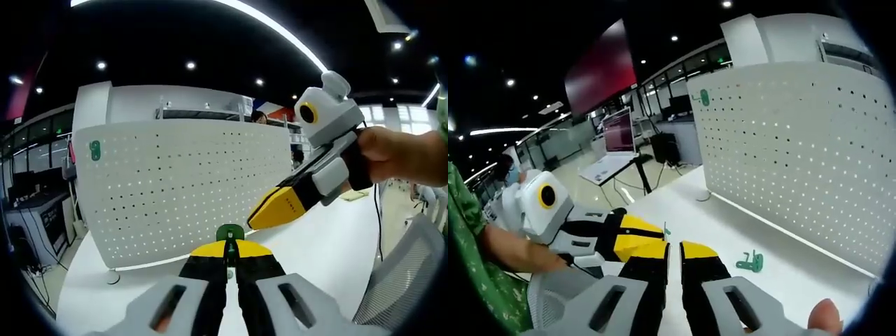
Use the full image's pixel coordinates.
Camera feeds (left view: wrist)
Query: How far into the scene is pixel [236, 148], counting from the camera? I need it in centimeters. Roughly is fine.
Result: 43 cm
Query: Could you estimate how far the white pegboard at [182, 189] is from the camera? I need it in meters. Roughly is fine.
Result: 0.35 m
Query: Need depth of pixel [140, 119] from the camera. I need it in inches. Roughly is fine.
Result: 88 in
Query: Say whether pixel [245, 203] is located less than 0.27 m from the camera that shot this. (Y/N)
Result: N
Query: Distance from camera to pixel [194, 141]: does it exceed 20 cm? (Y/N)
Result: Y
